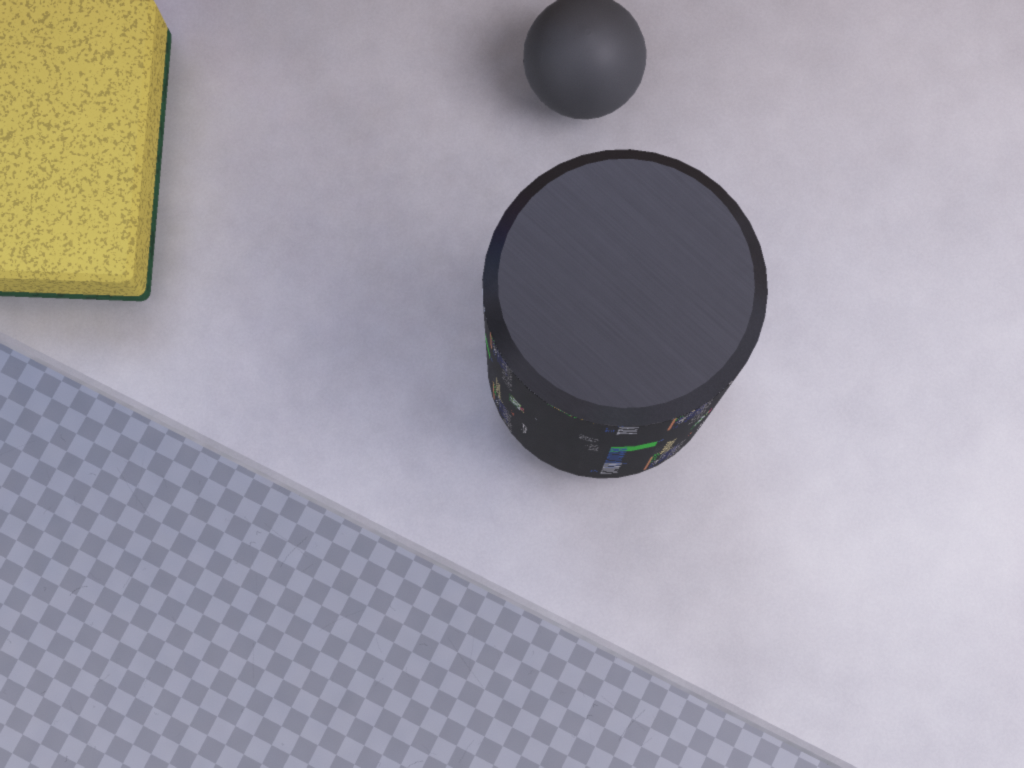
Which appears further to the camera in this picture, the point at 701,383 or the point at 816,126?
the point at 816,126

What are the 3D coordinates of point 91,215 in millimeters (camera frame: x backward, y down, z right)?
(-502, -53, -131)

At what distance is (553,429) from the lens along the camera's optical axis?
444 mm

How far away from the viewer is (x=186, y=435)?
0.530 meters

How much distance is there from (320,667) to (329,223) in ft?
2.281

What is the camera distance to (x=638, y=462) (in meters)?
0.482

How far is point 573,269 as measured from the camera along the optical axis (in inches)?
16.28

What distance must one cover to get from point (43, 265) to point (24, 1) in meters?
0.088

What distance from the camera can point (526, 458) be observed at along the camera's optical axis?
51.5 cm

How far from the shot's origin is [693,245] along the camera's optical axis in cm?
41.5

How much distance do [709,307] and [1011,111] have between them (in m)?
0.186

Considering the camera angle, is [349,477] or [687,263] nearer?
[687,263]

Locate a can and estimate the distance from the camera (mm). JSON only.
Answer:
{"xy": [618, 309], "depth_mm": 412}

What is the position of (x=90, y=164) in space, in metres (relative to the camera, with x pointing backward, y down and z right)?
(-0.505, -0.069, -0.132)

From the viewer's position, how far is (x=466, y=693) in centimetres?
116.7

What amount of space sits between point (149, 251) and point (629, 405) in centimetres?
19.3

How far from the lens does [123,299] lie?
522 mm
